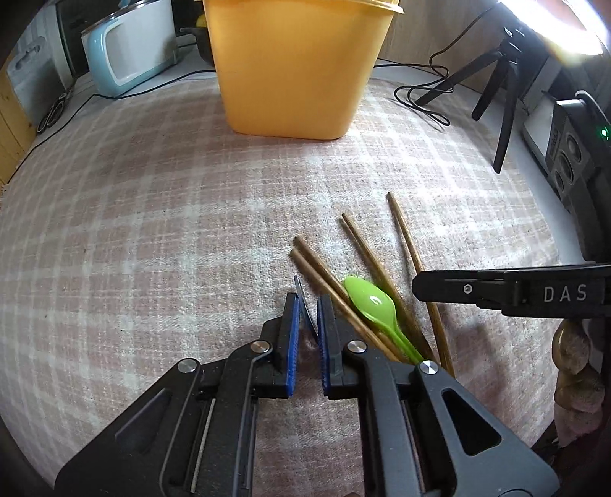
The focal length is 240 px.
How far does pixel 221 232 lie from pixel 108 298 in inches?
3.93

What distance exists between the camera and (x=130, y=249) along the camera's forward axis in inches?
5.35

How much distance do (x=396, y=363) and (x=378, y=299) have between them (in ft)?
0.221

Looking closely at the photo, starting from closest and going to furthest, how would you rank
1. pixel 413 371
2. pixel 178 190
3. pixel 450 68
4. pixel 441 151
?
pixel 413 371 < pixel 178 190 < pixel 441 151 < pixel 450 68

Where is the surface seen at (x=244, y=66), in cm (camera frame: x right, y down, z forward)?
(-4.4, -12.3, 12.7)

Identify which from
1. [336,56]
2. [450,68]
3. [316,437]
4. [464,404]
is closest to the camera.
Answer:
[464,404]

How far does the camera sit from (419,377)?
0.198ft

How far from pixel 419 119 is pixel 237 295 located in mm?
291

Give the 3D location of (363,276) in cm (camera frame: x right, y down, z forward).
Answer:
(3.7, 2.2, 14.9)

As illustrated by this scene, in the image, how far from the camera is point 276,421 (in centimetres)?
10.4

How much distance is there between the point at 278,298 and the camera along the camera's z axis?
13.6 cm

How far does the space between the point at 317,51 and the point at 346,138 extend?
0.326 feet

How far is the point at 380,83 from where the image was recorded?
28.4cm

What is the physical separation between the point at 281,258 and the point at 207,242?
0.167 ft

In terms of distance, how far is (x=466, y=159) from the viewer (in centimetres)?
22.7

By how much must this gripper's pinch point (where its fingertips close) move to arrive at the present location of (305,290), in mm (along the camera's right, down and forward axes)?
(0, -6, 10)

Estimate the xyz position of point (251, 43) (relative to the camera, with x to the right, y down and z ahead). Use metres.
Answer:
(-0.036, -0.129, 0.109)

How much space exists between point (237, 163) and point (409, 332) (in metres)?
0.178

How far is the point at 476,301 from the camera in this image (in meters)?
0.095

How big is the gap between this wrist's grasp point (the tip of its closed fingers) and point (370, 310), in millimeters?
39

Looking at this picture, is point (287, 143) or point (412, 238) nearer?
point (412, 238)

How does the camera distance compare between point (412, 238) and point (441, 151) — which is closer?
point (412, 238)

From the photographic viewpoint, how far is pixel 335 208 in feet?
0.556

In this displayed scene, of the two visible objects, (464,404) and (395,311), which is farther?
(395,311)

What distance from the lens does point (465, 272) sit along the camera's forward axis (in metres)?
0.111

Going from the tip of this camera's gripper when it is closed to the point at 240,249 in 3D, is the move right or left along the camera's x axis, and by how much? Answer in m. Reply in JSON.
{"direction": "left", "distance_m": 0.042}

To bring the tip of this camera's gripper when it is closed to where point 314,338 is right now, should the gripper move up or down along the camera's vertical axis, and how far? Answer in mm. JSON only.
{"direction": "down", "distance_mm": 21}
